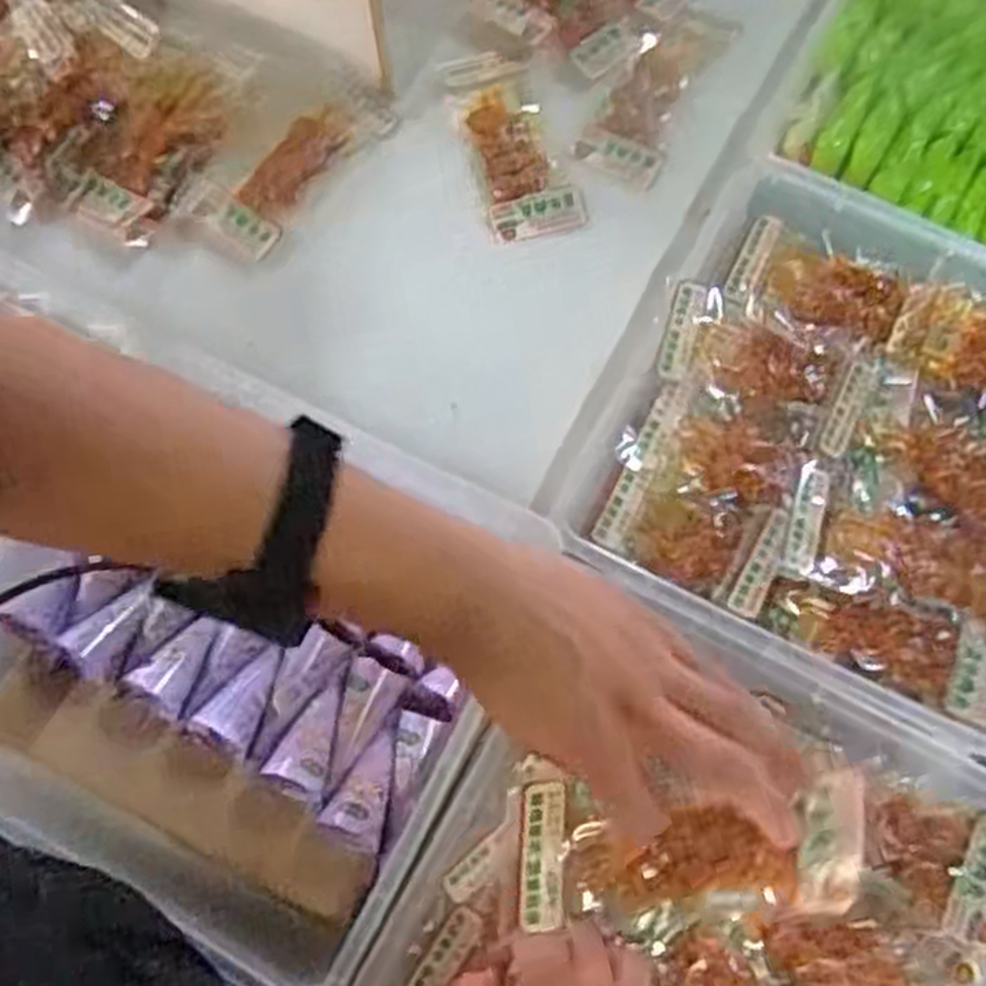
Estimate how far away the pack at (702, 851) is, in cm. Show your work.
Edge pixels: (572, 840), (864, 836)
Physical span ≈ 13.2 cm
Apparent span = √((864 − 572)² + (840 − 836)²) = 292 px
Focal length ≈ 1000 px
Depth = focal length × physical span / apparent span = 1000 × 13.2 / 292 = 45.2 cm
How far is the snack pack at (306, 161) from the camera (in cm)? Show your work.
Edge pixels: (217, 248), (374, 92)
Physical span ≈ 15.9 cm
Apparent span = √((374 − 217)² + (248 − 92)²) = 221 px
Depth = focal length × physical span / apparent span = 1000 × 15.9 / 221 = 71.9 cm
